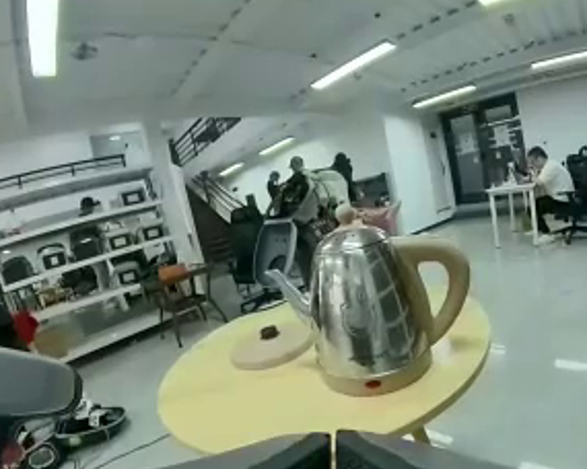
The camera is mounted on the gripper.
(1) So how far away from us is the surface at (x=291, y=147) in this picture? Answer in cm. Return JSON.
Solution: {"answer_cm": 569.0}
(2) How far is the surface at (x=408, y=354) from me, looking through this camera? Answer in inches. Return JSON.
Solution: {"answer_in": 13.1}
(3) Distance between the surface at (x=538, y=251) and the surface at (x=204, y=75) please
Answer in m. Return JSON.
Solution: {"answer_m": 4.383}
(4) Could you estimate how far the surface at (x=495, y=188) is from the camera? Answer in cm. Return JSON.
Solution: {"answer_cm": 349.0}
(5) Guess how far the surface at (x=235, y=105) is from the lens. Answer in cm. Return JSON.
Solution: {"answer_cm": 477.6}
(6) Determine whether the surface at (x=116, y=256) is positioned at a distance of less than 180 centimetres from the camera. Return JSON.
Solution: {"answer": false}
